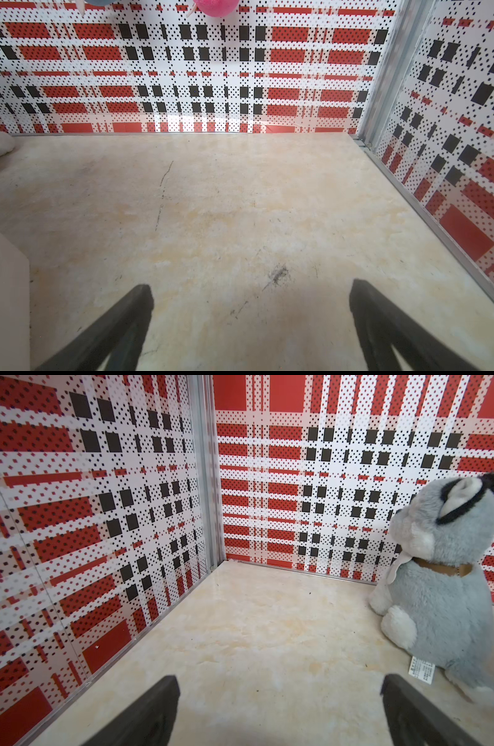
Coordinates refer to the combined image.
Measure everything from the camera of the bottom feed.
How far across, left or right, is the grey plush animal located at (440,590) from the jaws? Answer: right: 20.4 cm
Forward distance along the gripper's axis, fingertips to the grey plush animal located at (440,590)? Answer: 16.6 cm
